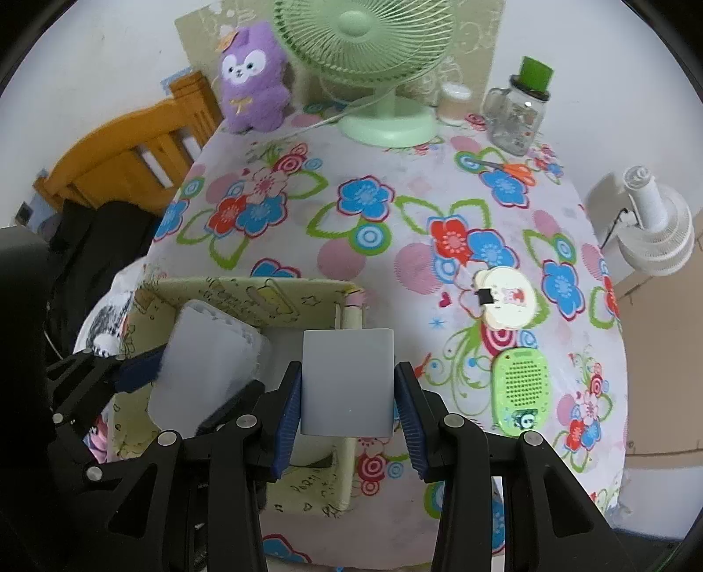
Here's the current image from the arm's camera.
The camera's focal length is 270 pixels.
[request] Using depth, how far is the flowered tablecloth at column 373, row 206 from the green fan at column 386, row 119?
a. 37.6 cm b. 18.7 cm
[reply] b. 18.7 cm
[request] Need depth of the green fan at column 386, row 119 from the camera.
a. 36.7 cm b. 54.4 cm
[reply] a. 36.7 cm
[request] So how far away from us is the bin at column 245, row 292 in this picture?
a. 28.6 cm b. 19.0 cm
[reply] b. 19.0 cm
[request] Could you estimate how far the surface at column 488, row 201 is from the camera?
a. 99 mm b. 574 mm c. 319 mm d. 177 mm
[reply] c. 319 mm
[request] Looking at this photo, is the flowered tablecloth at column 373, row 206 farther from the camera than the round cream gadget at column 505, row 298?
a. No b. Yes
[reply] b. Yes
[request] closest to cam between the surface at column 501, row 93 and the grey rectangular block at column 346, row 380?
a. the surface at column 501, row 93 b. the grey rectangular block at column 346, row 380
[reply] b. the grey rectangular block at column 346, row 380
